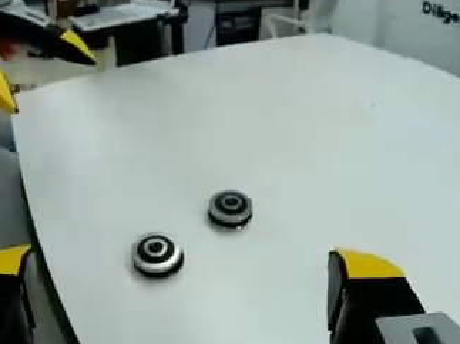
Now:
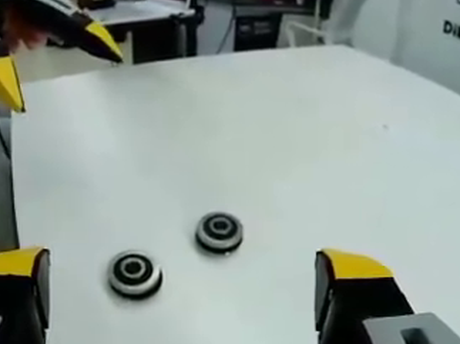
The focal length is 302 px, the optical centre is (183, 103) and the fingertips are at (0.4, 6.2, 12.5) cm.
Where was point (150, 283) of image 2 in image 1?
[172, 261]
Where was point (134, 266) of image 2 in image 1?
[156, 246]
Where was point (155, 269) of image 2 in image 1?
[177, 247]
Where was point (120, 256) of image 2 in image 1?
[142, 238]
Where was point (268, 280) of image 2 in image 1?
[280, 251]
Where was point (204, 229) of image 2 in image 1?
[216, 206]
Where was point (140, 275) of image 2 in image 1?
[162, 254]
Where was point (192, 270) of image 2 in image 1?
[208, 247]
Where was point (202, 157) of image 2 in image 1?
[203, 143]
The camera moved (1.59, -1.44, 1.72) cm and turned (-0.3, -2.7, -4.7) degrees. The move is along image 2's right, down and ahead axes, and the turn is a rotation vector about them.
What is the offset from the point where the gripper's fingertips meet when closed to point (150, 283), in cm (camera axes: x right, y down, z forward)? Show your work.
Match in image 1: (172, 261)
Lens distortion: too large to triangulate
Estimated depth ≈ 19.7 cm
Right of the camera ≈ -2.4 cm
Down from the camera ≈ 13.6 cm
Offset = (right, down, depth) - fingertips = (-2.4, 13.6, 19.7) - (0.4, 6.2, 12.5) = (-2.8, 7.4, 7.2) cm
Between the fingers? no
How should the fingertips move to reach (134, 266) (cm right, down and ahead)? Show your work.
Match in image 1: (156, 246)
Lens distortion: too large to triangulate
Estimated depth ≈ 20.9 cm
Right of the camera ≈ -3.8 cm
Down from the camera ≈ 12.8 cm
Offset = (right, down, depth) - fingertips = (-3.8, 12.8, 20.9) - (0.4, 6.2, 12.5) = (-4.2, 6.6, 8.4) cm
Between the fingers? no
